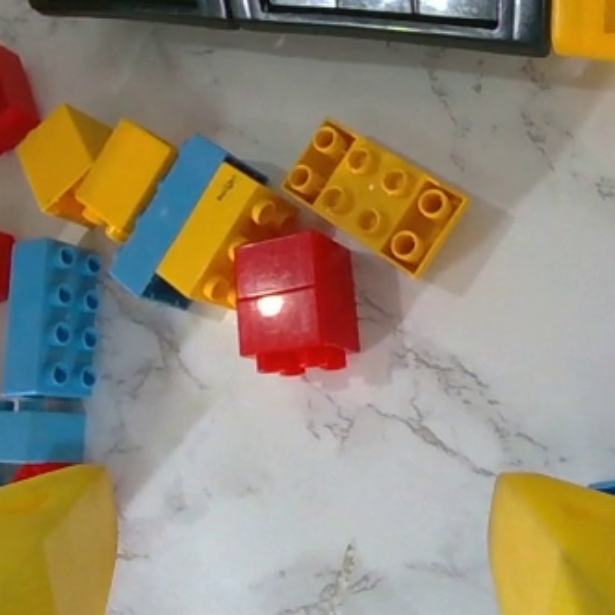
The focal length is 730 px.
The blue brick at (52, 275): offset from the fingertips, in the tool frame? left by 103 mm / down by 72 mm / forward by 192 mm
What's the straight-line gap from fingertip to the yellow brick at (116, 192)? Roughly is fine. 214 mm
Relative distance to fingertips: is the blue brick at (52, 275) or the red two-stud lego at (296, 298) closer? the red two-stud lego
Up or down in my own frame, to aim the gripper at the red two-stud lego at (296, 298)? down
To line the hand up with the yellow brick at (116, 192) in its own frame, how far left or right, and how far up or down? left by 75 mm / down by 37 mm
